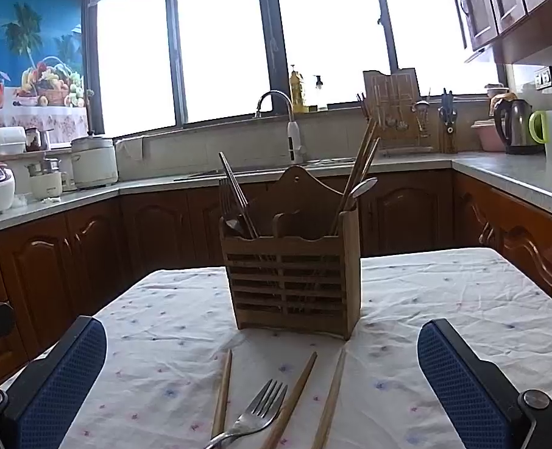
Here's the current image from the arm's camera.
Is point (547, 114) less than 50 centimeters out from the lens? no
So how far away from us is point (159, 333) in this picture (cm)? 44.2
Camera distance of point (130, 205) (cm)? 160.3
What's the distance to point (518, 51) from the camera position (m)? 1.308
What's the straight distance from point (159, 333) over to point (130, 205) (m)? 1.288
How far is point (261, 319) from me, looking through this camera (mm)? 433
